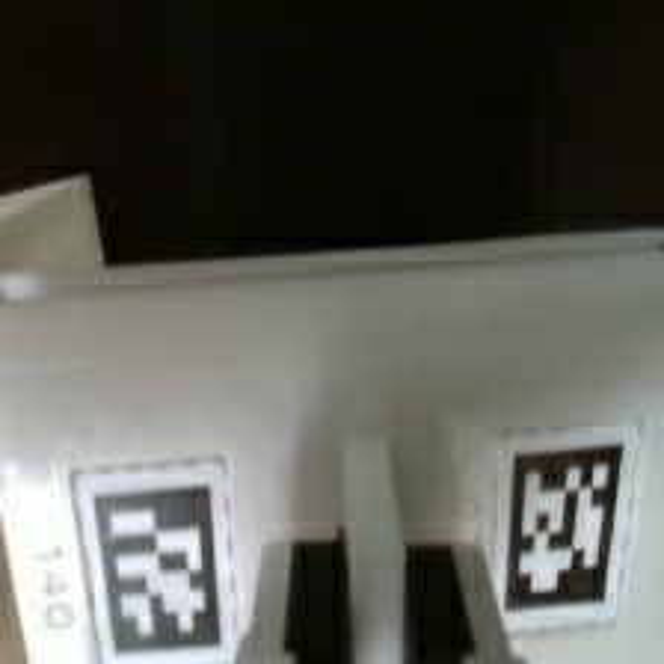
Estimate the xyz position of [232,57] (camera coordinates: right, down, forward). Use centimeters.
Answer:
(-2.7, -3.9, 12.2)

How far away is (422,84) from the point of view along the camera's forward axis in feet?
0.410

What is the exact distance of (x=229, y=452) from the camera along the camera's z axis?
0.081 metres

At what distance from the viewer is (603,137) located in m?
0.129

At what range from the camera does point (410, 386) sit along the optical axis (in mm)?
80

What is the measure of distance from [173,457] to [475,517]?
54mm

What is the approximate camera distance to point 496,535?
0.282 ft

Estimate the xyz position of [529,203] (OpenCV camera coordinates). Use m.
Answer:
(0.054, -0.019, 0.132)

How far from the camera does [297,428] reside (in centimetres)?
8.1

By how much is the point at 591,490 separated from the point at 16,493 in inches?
4.01

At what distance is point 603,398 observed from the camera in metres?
0.082

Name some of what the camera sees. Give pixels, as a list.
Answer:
- narrow white rib (372,520)

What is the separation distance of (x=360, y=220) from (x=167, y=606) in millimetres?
74

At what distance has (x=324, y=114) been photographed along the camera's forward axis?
0.125 m

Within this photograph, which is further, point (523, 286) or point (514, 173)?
point (514, 173)

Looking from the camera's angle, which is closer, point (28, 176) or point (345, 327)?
point (345, 327)

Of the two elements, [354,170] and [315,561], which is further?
[354,170]

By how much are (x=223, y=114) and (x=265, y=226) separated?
0.065 ft
